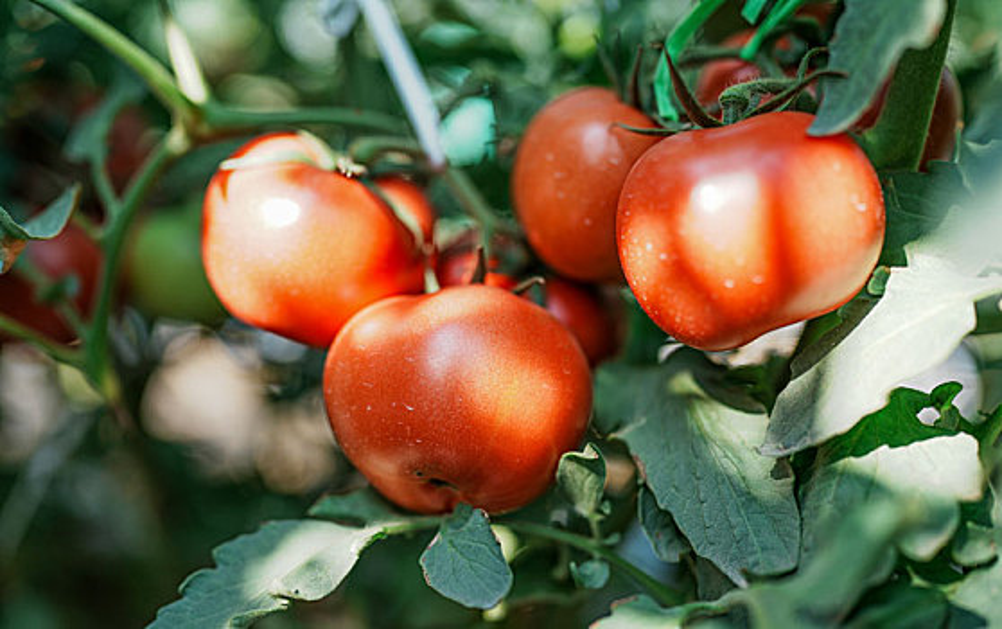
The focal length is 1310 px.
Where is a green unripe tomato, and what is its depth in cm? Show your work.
Location: (171, 270)
Opposite edges: (155, 214), (187, 320)
Size in pixels = √((187 - 155)² + (320 - 214)²) = 111 px
Actual size ≈ 4.9 cm
Distance from the camera = focal length · actual size / size in pixels = 1310 · 4.9 / 111 = 57.8 cm
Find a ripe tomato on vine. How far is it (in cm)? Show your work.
Location: (747, 229)
Opposite edges: (624, 265), (880, 191)
Size in pixels = √((880 - 624)² + (265 - 191)²) = 266 px
Actual size ≈ 6.8 cm
Distance from the camera = focal length · actual size / size in pixels = 1310 · 6.8 / 266 = 33.5 cm
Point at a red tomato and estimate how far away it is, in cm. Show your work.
Location: (457, 398)
Opposite edges: (324, 390), (589, 405)
Size in pixels = √((589 - 324)² + (405 - 390)²) = 265 px
Actual size ≈ 7.7 cm
Distance from the camera = focal length · actual size / size in pixels = 1310 · 7.7 / 265 = 38.1 cm
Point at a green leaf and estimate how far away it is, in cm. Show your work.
Location: (708, 468)
Opposite edges: (632, 367), (783, 570)
Size in pixels = √((783 - 632)² + (570 - 367)²) = 253 px
Actual size ≈ 7.2 cm
Distance from the camera = focal length · actual size / size in pixels = 1310 · 7.2 / 253 = 37.3 cm
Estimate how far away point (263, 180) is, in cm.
41.5
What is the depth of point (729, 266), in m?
0.331
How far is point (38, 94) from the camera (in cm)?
63.3
